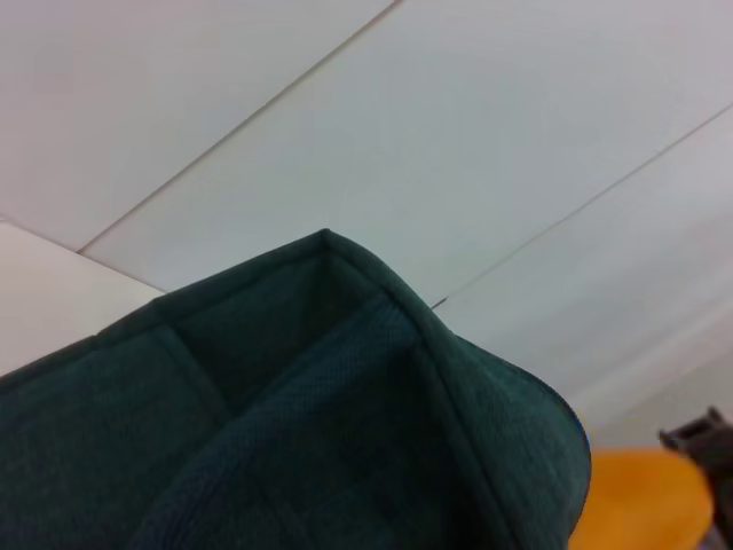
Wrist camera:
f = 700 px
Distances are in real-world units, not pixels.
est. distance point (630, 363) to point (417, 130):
38 inches
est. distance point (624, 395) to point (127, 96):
54 inches
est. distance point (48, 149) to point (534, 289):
23 inches
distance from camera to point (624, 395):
60 inches
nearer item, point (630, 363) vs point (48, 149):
point (48, 149)
